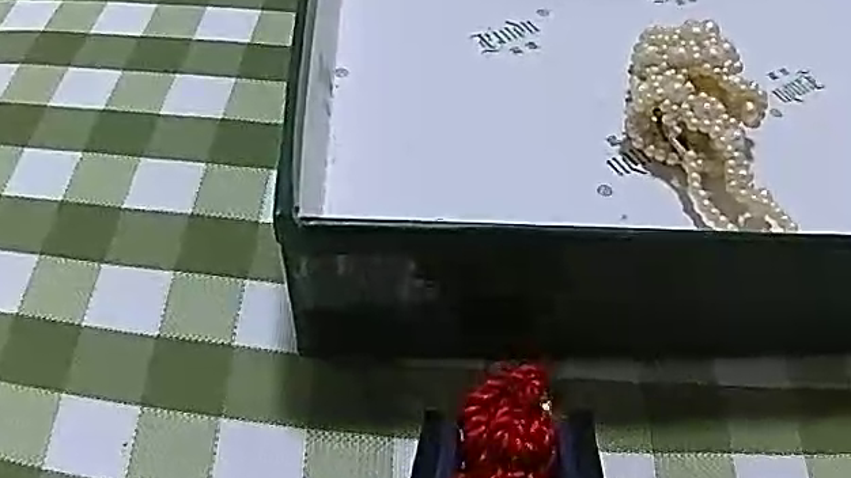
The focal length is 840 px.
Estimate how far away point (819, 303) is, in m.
0.138
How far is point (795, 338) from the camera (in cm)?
14.8
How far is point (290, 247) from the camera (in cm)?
11.6
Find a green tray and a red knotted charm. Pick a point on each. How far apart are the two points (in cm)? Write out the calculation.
Green tray: at (782, 293), depth ≈ 13.4 cm
Red knotted charm: at (502, 444), depth ≈ 11.2 cm
Offset across the image ≈ 5.0 cm
Depth offset = 13.4 - 11.2 = 2.2 cm
Distance = √(offset across the image² + depth offset²) = √(5.0² + 2.2²) = 5.5 cm
